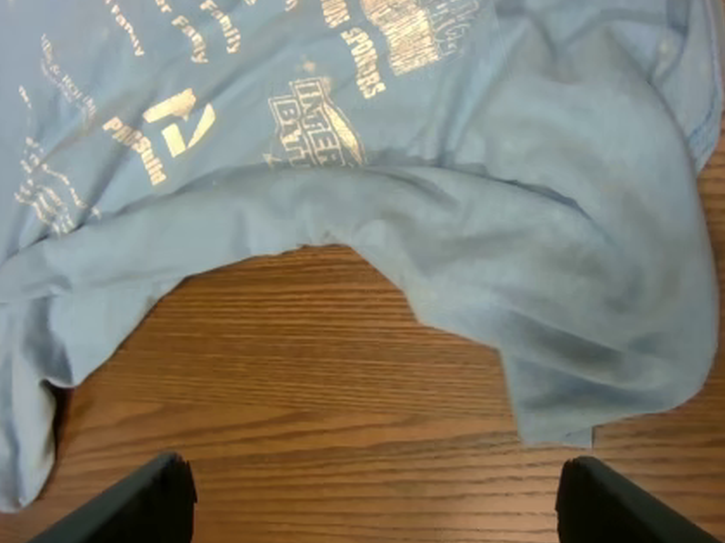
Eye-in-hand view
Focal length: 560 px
Prompt: Can you tell me how I should move the hand, sideways, vertically and forward or back, to get to the T-shirt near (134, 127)? Report lengths in centimetres.
Response: Left 15.6 centimetres, then up 1.1 centimetres, then forward 29.4 centimetres.

